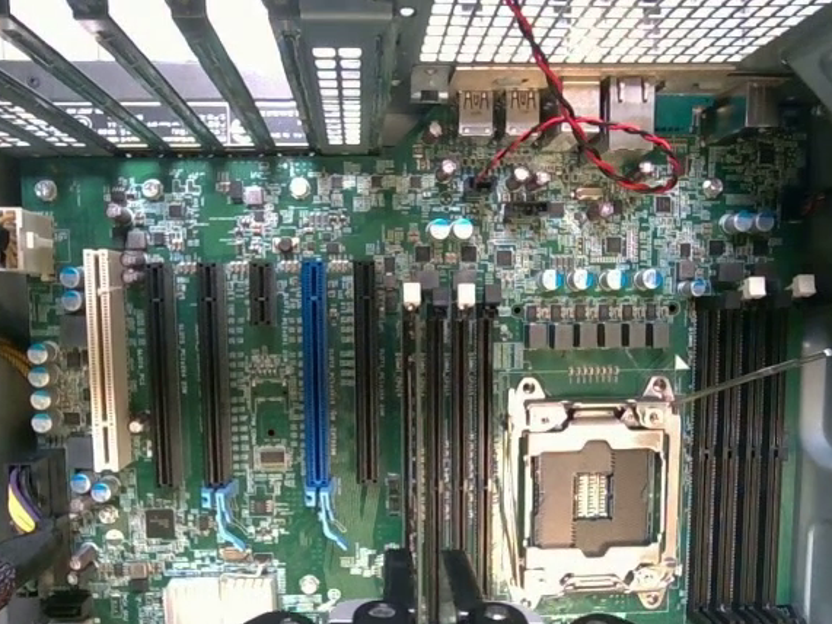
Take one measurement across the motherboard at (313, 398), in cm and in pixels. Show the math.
Actual size: about 31.6 cm
Edge pixels: (33, 405), (793, 388)
Apparent size = sqrt((793 - 33)^2 + (405 - 388)^2) = 760 px
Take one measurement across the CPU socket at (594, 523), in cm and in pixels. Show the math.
Actual size: about 8.3 cm
Edge pixels: (594, 401), (594, 592)
Apparent size = 592 - 401 = 191 px
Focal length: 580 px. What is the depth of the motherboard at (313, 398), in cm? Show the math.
Depth = focal length * actual size / apparent size = 580 * 31.6 / 760 = 24.1 cm
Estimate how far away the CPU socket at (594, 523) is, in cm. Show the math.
Depth = focal length * actual size / apparent size = 580 * 8.3 / 191 = 25.2 cm
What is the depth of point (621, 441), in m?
0.24
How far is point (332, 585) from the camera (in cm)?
24.4
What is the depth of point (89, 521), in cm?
23.8
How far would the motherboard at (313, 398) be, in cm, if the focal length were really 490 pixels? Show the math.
Depth = focal length * actual size / apparent size = 490 * 31.6 / 760 = 20.4 cm
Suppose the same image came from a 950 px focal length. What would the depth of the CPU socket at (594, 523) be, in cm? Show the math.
Depth = focal length * actual size / apparent size = 950 * 8.3 / 191 = 41.3 cm
